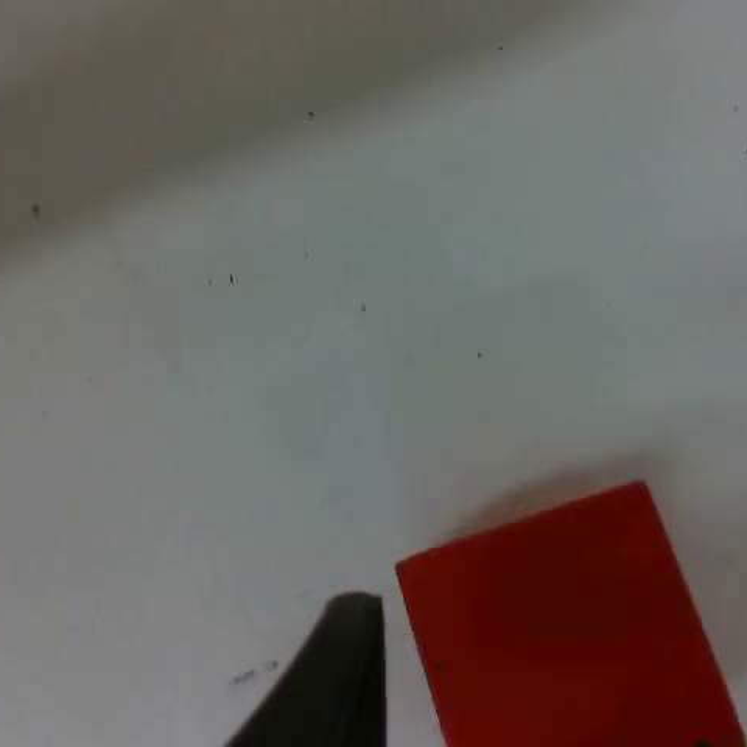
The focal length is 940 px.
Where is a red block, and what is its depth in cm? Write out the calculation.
Position in the image: (561, 637)
Opposite edges: (434, 698), (695, 611)
Apparent size = √((695 - 434)² + (698 - 611)²) = 275 px
True size ≈ 5.0 cm
Depth = focal length · true size / apparent size = 940 · 5.0 / 275 = 17.1 cm
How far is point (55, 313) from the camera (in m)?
0.244
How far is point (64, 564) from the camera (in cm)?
22.9
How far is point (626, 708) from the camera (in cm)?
17.1
